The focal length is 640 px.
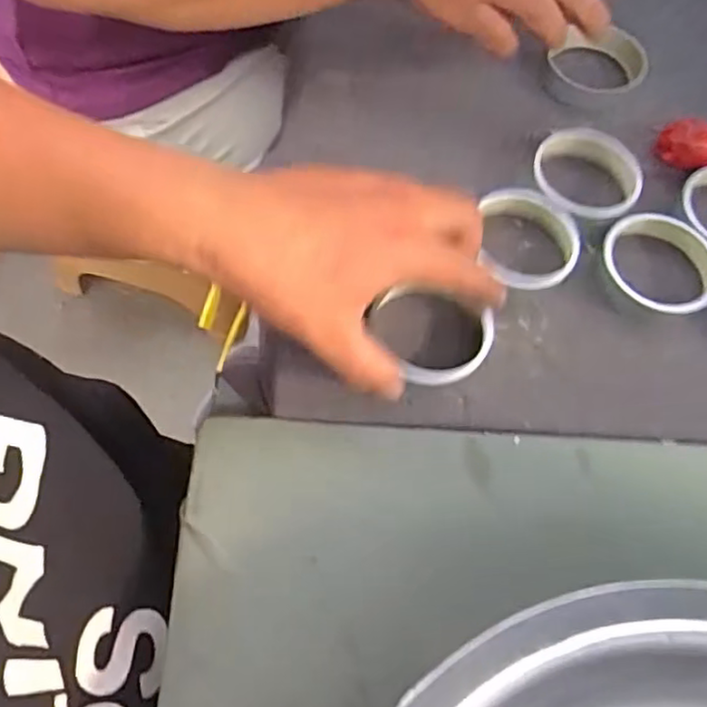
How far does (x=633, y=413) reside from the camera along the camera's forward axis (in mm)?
352

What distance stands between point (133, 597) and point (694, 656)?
0.254 meters

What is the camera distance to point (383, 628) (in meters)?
0.303

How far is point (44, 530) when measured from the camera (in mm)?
276

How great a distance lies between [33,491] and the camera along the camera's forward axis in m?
0.273

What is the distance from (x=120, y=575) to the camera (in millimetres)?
319

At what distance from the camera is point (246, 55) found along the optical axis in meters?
0.583

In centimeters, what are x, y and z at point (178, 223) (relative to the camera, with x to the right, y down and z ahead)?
(-7.5, -5.6, 27.4)

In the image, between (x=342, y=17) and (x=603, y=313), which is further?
(x=342, y=17)

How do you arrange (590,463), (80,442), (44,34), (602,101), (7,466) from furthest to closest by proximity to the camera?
(44,34), (602,101), (590,463), (80,442), (7,466)

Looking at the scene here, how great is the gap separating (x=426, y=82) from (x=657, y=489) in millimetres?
287

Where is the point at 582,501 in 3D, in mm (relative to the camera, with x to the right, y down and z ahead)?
(118, 77, 337)

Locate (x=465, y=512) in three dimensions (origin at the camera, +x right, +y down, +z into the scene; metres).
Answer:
(0.056, 0.080, 0.327)

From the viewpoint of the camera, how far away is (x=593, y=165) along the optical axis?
1.308 ft

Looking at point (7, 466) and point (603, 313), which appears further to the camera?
point (603, 313)

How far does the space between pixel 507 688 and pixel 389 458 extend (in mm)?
121

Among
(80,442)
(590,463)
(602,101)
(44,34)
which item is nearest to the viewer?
(80,442)

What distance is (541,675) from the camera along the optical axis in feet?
0.827

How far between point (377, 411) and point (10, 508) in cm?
18.0

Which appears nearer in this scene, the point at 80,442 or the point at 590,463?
the point at 80,442

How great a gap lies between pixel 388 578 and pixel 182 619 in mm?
100

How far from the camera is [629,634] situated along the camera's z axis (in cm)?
25.7

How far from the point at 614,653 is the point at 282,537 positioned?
6.13 inches
